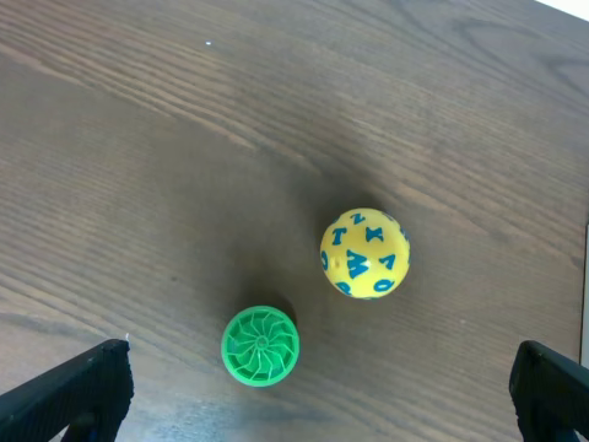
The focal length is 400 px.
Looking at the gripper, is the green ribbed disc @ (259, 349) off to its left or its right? left
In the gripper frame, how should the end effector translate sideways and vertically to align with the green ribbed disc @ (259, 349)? left 37 mm; down 117 mm
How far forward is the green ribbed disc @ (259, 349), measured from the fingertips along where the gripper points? ~126 mm
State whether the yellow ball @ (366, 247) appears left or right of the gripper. right
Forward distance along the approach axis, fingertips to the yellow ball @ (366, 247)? ~157 mm
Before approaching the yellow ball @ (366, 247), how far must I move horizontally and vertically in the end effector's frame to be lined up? right 33 mm; down 58 mm
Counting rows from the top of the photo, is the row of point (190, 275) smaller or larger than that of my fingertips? smaller
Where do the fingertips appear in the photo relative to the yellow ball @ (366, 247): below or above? below
